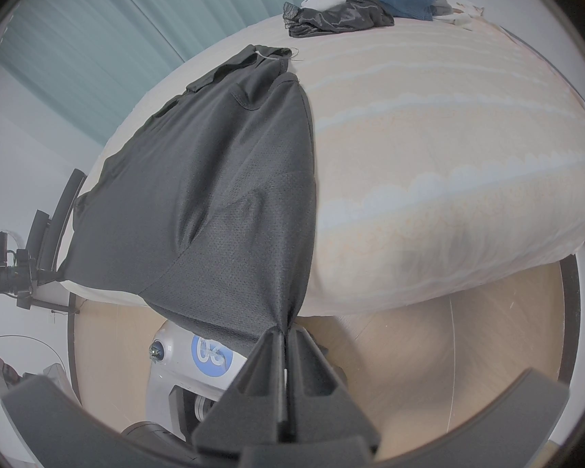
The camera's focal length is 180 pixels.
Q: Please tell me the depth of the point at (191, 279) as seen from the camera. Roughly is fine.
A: I'd say 12 cm.
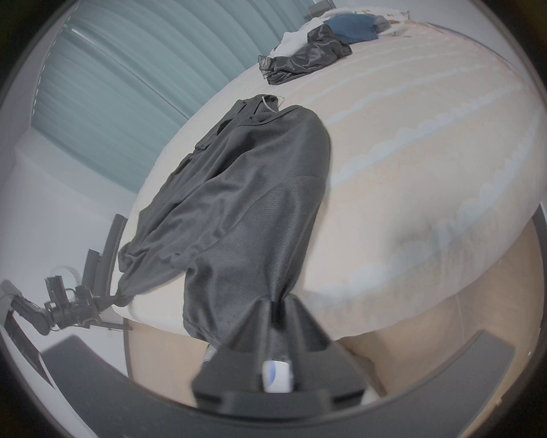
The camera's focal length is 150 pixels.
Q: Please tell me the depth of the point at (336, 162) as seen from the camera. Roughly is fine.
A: I'd say 12 cm.
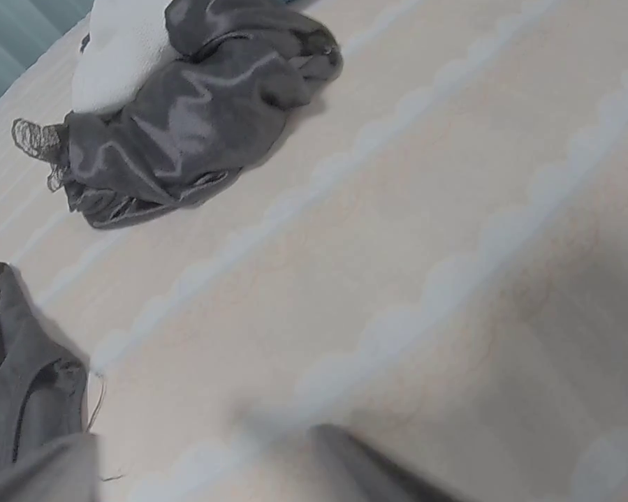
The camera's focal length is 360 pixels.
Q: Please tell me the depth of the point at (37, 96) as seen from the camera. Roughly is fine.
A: I'd say 49 cm.
